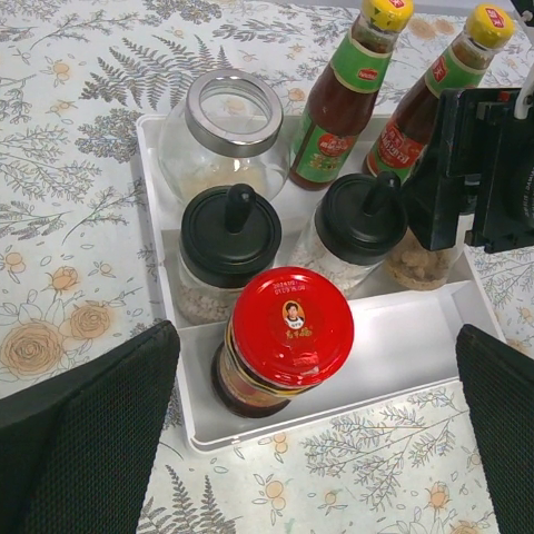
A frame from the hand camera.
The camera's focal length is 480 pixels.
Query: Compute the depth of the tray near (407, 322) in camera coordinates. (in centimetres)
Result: 43.2 cm
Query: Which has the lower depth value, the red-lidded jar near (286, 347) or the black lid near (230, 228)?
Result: the red-lidded jar
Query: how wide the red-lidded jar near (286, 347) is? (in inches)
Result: 2.4 in
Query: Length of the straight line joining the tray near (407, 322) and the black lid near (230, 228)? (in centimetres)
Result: 21.0 cm
